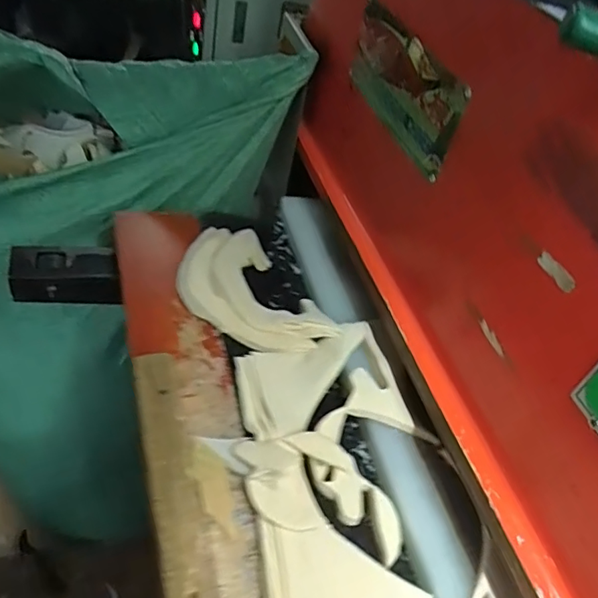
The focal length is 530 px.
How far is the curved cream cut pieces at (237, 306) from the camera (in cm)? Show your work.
Edges: (202, 231), (306, 350)
Actual size ~ 20.9 cm
Apparent size = sqrt((306 - 202)**2 + (350 - 231)**2) = 158 px
Depth = focal length * actual size / apparent size = 530 * 20.9 / 158 = 70.1 cm
